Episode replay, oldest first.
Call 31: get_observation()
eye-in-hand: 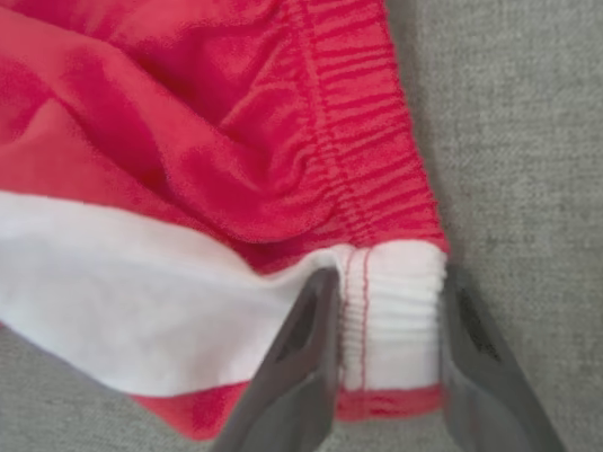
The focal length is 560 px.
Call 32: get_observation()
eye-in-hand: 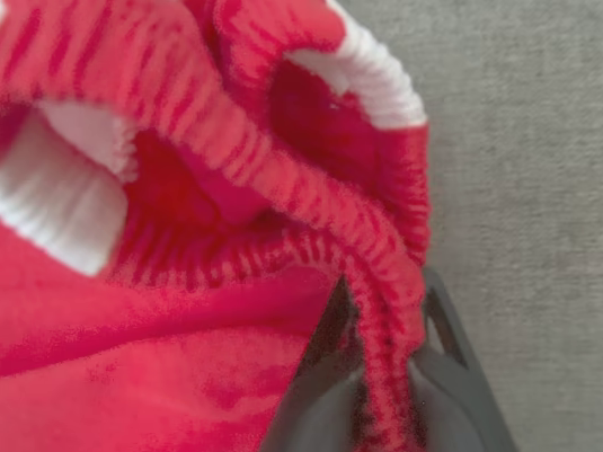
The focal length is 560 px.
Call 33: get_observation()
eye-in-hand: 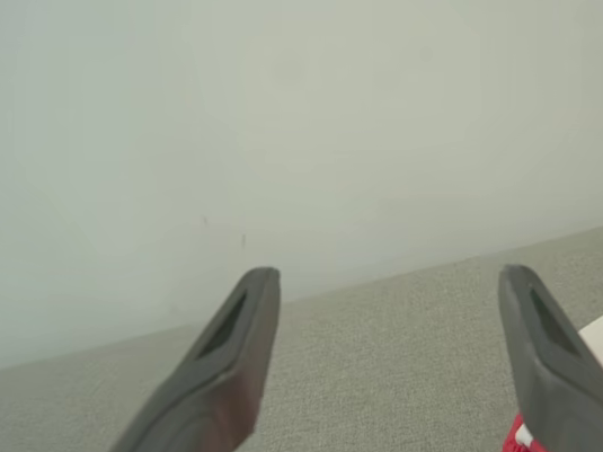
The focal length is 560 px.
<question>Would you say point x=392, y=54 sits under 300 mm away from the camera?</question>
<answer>No</answer>
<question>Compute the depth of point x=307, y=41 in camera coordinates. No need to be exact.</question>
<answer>548 mm</answer>
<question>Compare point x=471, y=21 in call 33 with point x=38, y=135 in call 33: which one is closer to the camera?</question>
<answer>Point x=471, y=21 in call 33</answer>
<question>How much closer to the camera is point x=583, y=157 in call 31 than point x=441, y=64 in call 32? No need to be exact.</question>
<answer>34 mm</answer>
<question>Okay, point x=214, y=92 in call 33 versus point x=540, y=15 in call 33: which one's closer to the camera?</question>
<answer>Point x=540, y=15 in call 33</answer>
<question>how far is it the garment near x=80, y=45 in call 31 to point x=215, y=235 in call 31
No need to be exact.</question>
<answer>49 mm</answer>
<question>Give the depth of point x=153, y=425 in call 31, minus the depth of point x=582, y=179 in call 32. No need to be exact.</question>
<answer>23 mm</answer>
